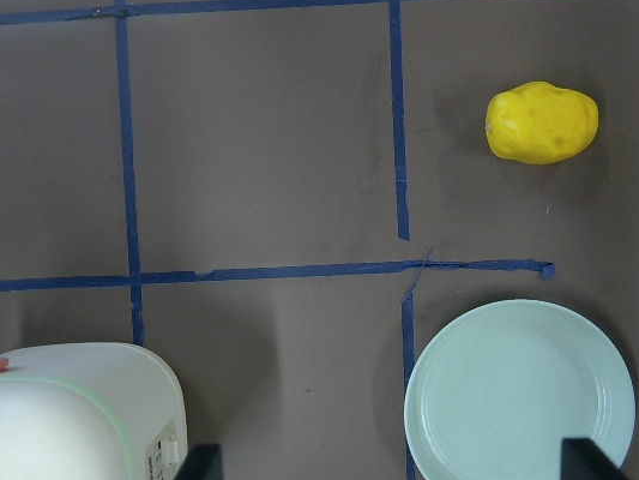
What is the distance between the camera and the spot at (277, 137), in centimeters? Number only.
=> 50.3
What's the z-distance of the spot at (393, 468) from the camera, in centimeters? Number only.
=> 50.5
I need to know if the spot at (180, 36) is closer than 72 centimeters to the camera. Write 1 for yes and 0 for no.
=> 1
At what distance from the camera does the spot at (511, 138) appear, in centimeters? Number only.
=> 44.2
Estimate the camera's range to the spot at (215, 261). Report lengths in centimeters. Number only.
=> 51.0
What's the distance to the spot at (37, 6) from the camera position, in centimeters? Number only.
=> 51.3
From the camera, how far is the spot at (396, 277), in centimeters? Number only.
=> 49.9
